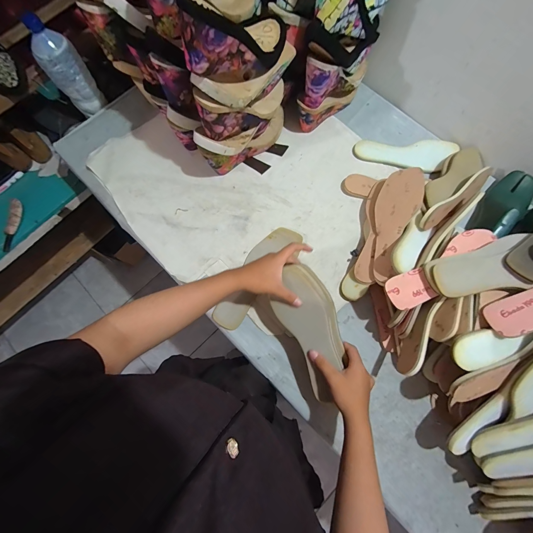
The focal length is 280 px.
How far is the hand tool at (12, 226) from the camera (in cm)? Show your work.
Opposite edges: (18, 199), (7, 253)
Actual size across the line of sight ~ 15.2 cm
Size in the image = sqrt((18 - 7)**2 + (253 - 199)**2) = 55 px
Distance = focal length * actual size / size in the image = 280 * 15.2 / 55 = 77.4 cm
